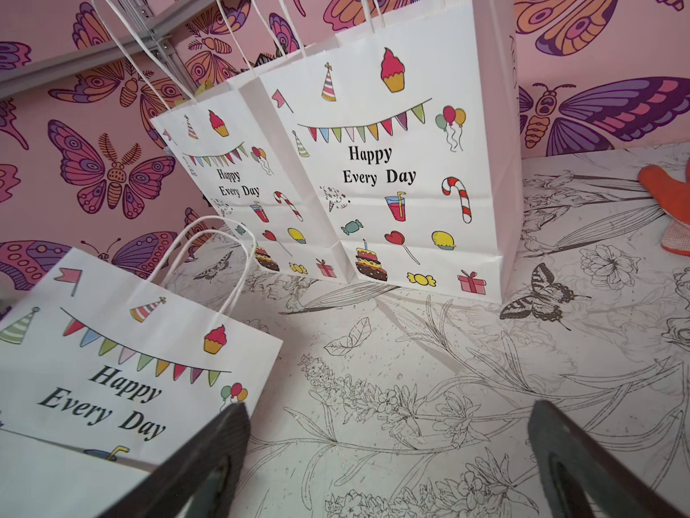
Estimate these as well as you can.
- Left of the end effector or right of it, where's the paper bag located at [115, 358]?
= left
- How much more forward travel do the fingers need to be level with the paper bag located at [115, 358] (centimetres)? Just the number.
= 11.7
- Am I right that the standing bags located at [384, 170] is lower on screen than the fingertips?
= no
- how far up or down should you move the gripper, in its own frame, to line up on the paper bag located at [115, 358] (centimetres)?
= down 9.3
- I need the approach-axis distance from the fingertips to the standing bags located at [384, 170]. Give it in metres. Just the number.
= 0.221
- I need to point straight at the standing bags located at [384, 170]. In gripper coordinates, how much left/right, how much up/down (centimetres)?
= left 0.5 / up 3.0
